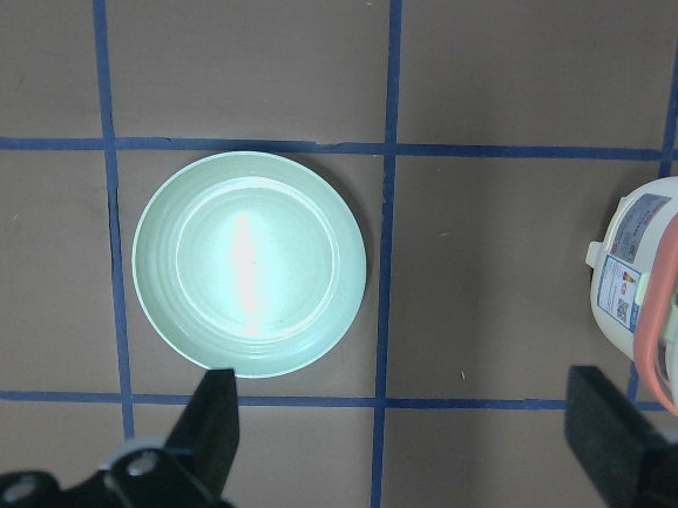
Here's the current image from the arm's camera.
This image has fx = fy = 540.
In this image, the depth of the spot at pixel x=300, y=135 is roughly 47.0cm.
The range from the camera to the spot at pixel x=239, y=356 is 49.5cm.
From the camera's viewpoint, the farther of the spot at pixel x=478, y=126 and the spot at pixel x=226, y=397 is the spot at pixel x=478, y=126.
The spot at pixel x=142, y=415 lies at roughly 51.3cm from the camera.
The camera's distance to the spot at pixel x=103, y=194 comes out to 48.2cm.
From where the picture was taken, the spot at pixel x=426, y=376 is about 50.1cm away.
